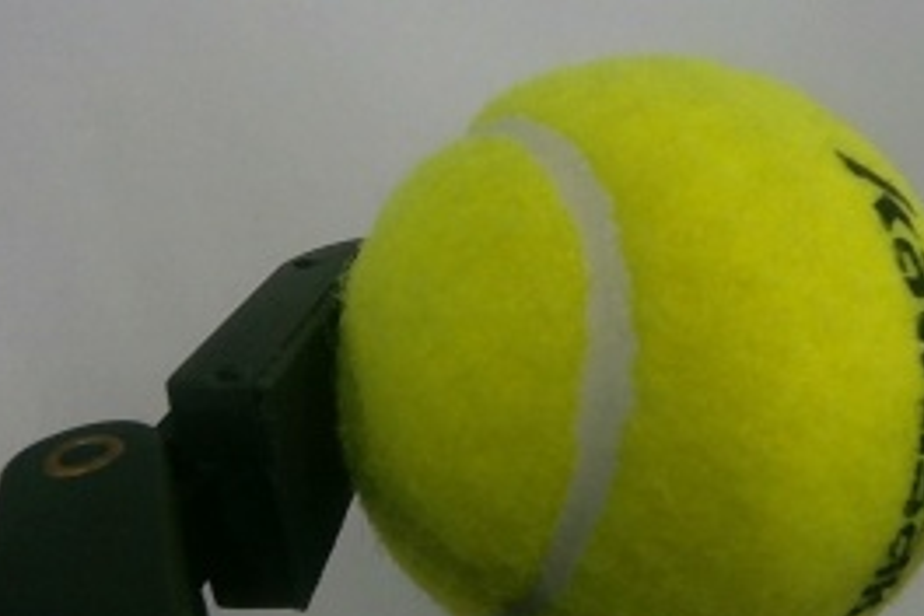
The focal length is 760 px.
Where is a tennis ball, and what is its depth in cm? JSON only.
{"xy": [656, 344], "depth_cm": 6.4}
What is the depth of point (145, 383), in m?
0.18
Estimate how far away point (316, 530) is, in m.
0.08
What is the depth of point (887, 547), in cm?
7.1
